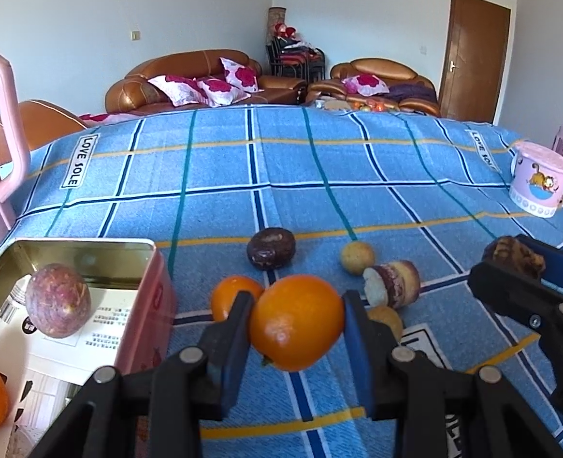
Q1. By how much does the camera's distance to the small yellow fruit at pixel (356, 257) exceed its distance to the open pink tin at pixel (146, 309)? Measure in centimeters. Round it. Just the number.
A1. 7

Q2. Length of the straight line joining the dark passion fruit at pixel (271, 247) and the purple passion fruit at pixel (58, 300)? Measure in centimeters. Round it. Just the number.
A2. 15

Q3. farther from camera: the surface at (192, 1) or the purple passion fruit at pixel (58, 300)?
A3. surface at (192, 1)

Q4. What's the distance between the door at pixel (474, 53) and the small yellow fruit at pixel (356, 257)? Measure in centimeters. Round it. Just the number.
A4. 441

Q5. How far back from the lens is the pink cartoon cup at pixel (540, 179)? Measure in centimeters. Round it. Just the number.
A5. 28

